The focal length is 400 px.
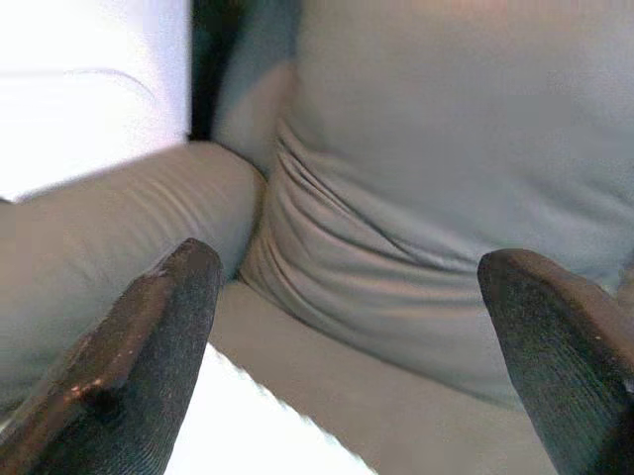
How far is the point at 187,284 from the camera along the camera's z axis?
0.08 metres

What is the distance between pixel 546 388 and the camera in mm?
74

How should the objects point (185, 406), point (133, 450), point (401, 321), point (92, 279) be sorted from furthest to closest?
point (401, 321), point (92, 279), point (185, 406), point (133, 450)

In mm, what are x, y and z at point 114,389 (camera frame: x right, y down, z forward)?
(-29, 22, 55)

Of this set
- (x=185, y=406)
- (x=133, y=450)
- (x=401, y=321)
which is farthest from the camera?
(x=401, y=321)

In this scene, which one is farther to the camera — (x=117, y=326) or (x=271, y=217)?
(x=271, y=217)

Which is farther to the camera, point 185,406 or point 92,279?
point 92,279

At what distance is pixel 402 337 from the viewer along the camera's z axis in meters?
0.55

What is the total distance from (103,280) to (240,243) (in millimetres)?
219

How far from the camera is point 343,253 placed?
56.9 centimetres

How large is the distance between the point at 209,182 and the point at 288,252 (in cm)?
16.4

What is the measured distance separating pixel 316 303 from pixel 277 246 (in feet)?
0.38

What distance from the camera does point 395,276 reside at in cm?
54.7

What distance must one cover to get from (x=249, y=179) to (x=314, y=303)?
0.23 metres

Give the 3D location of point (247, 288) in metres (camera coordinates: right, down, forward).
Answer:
(-0.117, 0.090, 0.651)

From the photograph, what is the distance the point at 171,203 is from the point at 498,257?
1.716 ft

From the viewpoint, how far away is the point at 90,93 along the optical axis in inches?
19.22

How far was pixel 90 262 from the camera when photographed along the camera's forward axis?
449mm

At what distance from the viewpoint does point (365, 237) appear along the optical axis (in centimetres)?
55.3

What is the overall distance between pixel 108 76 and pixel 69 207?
0.18 metres

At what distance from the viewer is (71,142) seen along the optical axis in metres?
0.48

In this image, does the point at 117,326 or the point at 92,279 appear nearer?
the point at 117,326

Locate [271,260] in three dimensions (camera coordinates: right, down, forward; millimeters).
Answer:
(-75, 44, 642)
